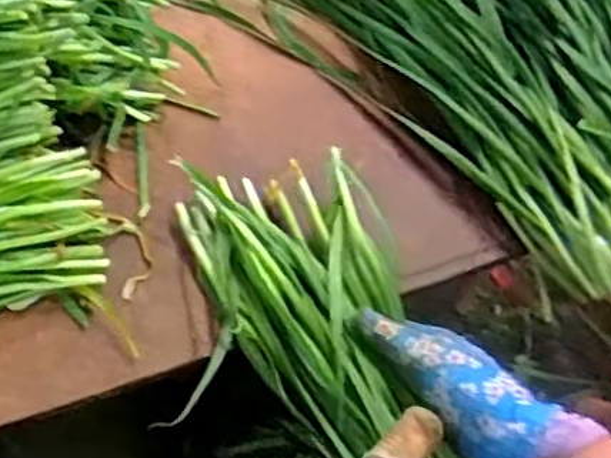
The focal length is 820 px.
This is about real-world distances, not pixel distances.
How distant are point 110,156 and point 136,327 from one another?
0.449 feet

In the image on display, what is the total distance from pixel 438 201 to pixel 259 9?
22.4 centimetres

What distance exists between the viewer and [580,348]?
95.2 cm

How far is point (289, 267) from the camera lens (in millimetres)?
546

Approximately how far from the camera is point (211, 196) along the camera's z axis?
1.859 feet

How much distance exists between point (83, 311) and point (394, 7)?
0.34 metres

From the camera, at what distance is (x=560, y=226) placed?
0.60 meters

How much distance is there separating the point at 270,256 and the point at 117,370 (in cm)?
12.3

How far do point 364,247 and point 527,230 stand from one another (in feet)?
0.38

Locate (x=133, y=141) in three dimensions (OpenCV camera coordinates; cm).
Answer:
(-13.1, -6.6, 61.3)

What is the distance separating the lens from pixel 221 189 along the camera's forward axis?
1.873 feet

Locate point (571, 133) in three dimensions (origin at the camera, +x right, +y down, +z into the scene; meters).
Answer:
(0.175, -0.067, 0.600)

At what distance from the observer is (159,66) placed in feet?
1.99

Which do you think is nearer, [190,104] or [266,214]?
[266,214]

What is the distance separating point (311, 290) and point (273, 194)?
0.09m

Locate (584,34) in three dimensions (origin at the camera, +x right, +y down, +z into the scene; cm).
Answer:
(19.7, -14.3, 63.9)

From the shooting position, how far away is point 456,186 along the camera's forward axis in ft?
2.06

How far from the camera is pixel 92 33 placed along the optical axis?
577mm

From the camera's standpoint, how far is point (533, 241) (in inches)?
23.86
